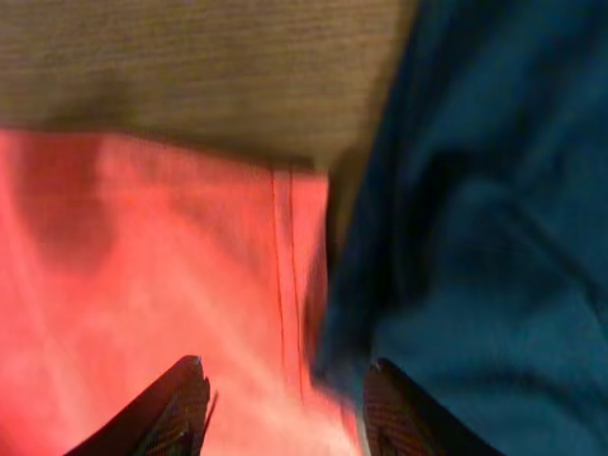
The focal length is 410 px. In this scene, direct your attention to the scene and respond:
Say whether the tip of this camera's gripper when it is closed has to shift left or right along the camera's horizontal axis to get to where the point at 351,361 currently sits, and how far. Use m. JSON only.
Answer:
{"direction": "right", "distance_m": 0.021}

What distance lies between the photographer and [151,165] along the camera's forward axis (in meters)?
0.155

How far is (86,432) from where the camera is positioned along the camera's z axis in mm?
167

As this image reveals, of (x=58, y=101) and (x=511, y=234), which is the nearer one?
(x=511, y=234)

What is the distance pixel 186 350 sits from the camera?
159 mm

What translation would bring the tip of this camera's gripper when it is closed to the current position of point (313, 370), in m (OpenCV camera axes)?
(0.008, 0.018, 0.058)

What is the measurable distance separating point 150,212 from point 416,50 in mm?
113

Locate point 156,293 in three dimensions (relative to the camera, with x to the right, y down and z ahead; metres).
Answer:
(-0.058, 0.026, 0.159)

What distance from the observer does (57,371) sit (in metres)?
0.166

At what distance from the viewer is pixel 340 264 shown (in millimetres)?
148

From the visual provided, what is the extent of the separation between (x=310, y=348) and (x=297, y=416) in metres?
0.028

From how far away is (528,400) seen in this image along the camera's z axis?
133mm

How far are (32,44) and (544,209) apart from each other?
7.70 inches

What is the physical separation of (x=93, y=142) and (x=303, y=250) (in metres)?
0.093

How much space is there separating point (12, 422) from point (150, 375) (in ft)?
0.227

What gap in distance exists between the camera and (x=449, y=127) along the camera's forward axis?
132 millimetres

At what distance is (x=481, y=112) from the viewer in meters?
0.131

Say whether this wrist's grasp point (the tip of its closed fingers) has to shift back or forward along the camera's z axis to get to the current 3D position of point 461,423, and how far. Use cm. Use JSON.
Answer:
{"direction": "back", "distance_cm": 3.1}

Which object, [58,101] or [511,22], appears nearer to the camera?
[511,22]

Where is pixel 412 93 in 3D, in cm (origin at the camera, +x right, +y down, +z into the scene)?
(3.6, -4.5, 13.9)

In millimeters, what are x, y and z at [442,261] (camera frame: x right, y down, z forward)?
(43, 11, 131)

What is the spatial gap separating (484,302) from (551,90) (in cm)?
6.8

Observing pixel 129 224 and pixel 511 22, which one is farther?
pixel 129 224

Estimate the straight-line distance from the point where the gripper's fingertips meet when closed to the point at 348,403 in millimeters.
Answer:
65

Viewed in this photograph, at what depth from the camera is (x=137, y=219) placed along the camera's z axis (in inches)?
6.20
